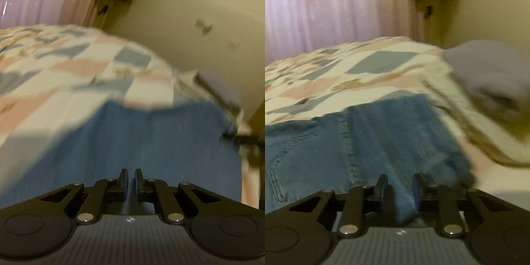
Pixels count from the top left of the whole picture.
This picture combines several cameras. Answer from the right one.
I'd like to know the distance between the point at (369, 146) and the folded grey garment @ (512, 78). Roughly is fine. 188 millimeters
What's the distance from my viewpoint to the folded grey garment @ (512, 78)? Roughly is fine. 177 millimeters
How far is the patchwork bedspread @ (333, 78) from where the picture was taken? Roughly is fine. 503 millimeters
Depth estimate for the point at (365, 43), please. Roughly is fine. 1039 millimeters
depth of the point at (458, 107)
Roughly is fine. 231 millimeters
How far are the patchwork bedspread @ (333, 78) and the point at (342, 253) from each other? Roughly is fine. 534 millimeters
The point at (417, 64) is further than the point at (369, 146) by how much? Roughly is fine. 306 millimeters
